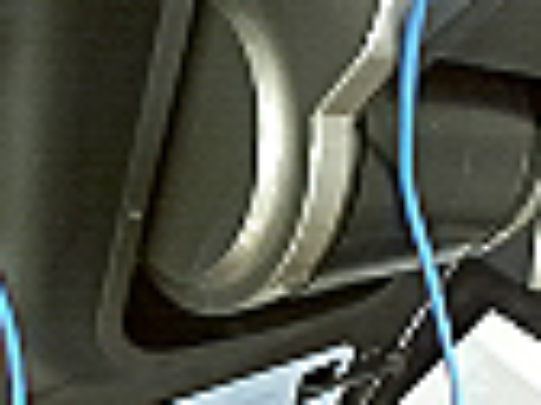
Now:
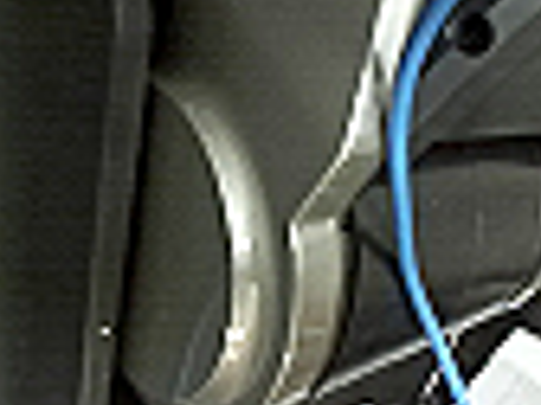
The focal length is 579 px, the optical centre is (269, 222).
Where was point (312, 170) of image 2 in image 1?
[337, 62]
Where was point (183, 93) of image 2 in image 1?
[228, 2]
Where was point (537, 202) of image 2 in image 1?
[520, 149]
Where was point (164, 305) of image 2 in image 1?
[191, 190]
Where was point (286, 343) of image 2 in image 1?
[298, 220]
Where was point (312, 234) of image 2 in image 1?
[330, 125]
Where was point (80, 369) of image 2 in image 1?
[109, 246]
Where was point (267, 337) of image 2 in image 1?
[282, 214]
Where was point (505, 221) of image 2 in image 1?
[491, 157]
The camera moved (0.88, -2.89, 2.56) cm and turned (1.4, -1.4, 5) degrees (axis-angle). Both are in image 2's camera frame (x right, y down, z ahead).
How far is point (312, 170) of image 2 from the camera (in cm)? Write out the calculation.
Same point in image 1: (337, 62)
Lens distortion: small
Without the rotation = (337, 62) rotated by (-1.4, 1.4, -5) degrees = (337, 71)
Shift in y = 71 − 170 = -99 px
Pixels from centre = 71 − 222 = -151 px
Depth = (focal length × move down − pixels from centre × move ahead) / shift = (579 × (-2.89) − (-151) × 2.56) / (-99) = (-1673.31 − (-386.56)) / (-99) = -1286.75 / (-99) = 13.0 cm
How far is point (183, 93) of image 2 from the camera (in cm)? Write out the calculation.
Same point in image 1: (228, 2)
Lens distortion: small
Without the rotation = (228, 2) rotated by (-1.4, 1.4, -5) degrees = (224, 22)
Shift in y = 22 − 93 = -71 px
Pixels from centre = 22 − 222 = -200 px
Depth = (focal length × move down − pixels from centre × move ahead) / shift = (579 × (-2.89) − (-200) × 2.56) / (-71) = (-1673.31 − (-512)) / (-71) = -1161.31 / (-71) = 16.4 cm
